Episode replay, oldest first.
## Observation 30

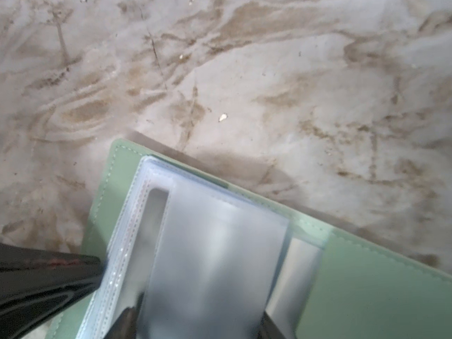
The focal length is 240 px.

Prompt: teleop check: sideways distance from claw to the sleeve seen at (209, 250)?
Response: 7 millimetres to the right

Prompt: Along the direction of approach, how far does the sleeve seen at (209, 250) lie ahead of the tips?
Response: roughly 6 millimetres

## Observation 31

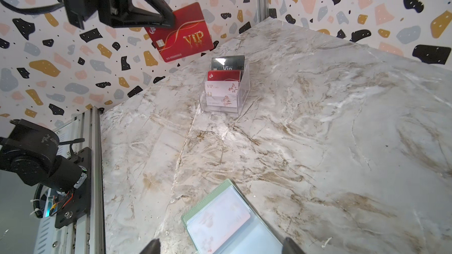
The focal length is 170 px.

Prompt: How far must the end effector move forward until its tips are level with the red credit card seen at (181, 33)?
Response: roughly 213 millimetres

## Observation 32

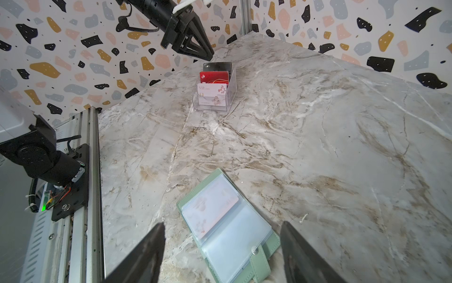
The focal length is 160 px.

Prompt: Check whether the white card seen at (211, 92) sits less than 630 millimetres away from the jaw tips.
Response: yes

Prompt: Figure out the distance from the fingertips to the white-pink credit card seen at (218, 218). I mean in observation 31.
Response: roughly 179 millimetres

